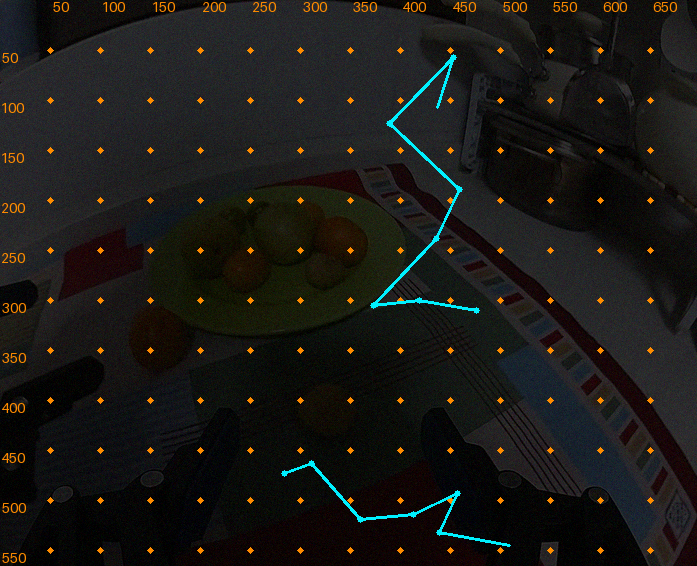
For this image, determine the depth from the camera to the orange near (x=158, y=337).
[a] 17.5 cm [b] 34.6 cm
[a] 17.5 cm
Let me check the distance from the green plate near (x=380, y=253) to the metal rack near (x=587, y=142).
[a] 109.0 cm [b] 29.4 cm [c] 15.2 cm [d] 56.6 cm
[b] 29.4 cm
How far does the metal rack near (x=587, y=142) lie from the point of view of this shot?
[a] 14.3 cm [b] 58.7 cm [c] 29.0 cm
[c] 29.0 cm
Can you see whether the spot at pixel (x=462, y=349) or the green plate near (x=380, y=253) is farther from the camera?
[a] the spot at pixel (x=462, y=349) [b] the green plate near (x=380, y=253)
[b] the green plate near (x=380, y=253)
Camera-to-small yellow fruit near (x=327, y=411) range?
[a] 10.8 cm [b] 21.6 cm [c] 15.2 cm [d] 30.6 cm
[c] 15.2 cm
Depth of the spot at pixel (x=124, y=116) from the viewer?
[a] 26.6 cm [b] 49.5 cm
[a] 26.6 cm
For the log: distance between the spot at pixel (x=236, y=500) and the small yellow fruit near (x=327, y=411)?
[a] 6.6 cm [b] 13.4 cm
[a] 6.6 cm
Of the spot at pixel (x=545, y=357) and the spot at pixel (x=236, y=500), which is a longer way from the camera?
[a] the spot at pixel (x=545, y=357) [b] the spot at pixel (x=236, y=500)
[a] the spot at pixel (x=545, y=357)
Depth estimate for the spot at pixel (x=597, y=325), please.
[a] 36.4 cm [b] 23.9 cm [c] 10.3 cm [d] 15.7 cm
[b] 23.9 cm
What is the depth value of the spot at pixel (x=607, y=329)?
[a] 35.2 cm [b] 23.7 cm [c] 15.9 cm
[b] 23.7 cm
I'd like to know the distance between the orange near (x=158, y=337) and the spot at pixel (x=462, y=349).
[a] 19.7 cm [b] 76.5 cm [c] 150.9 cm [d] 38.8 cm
[a] 19.7 cm
